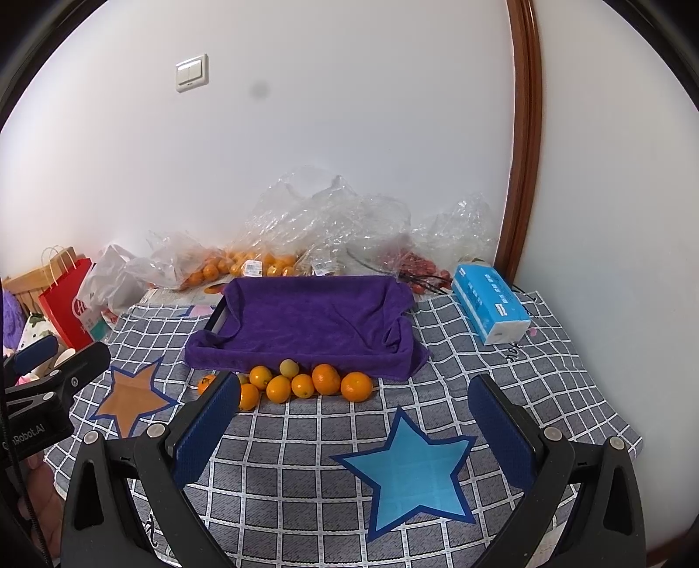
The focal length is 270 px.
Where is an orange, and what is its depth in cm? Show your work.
Location: (355, 387)
Edge pixels: (340, 387), (372, 387)
Span in pixels = 372 - 340 = 32 px
Physical span ≈ 4.0 cm
Depth = focal length · physical span / span in pixels = 270 · 4.0 / 32 = 33.8 cm
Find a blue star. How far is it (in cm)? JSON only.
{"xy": [411, 474], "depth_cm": 24.5}
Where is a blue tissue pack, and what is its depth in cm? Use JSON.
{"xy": [498, 316], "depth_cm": 37.4}
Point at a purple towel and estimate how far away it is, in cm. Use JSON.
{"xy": [345, 322], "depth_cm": 44.5}
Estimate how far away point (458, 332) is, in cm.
41.8
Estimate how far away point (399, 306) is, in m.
0.441
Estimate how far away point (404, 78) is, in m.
0.437
